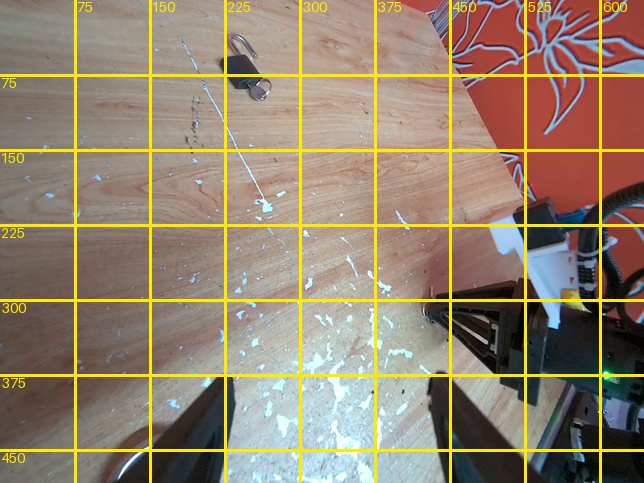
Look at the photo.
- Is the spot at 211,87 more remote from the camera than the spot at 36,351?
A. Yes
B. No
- A. Yes
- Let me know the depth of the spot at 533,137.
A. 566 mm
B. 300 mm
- A. 566 mm
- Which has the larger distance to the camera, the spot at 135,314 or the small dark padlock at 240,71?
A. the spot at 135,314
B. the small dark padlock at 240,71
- B. the small dark padlock at 240,71
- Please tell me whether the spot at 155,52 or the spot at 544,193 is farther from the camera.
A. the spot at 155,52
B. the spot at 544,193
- B. the spot at 544,193
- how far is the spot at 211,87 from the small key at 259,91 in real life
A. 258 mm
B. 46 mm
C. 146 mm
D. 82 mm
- B. 46 mm
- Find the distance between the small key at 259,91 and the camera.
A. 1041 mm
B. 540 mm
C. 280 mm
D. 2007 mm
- C. 280 mm
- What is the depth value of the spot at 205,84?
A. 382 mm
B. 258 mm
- B. 258 mm
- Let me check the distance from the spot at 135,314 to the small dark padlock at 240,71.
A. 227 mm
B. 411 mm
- A. 227 mm
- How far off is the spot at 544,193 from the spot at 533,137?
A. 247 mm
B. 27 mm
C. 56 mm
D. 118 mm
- D. 118 mm
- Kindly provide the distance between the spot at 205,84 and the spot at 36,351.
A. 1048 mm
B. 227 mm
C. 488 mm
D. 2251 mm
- B. 227 mm
